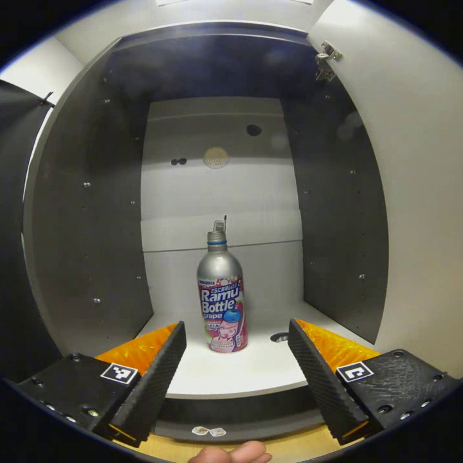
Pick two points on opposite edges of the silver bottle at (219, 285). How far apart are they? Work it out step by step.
Real span ≈ 5.4 cm
Opposite edges: (198, 288), (243, 282)
Span in the image = √((243 - 198)² + (288 - 282)²) = 45 px
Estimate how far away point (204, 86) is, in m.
0.356
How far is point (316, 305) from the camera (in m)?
0.360
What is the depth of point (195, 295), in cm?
39.2
